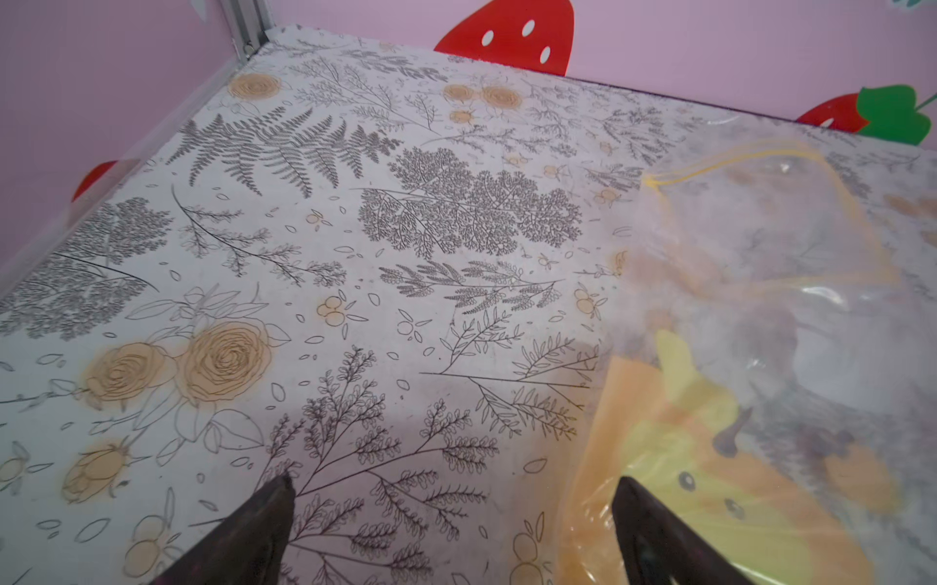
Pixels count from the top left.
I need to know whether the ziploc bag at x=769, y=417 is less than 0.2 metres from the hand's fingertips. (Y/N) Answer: Y
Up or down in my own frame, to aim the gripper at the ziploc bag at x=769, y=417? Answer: down
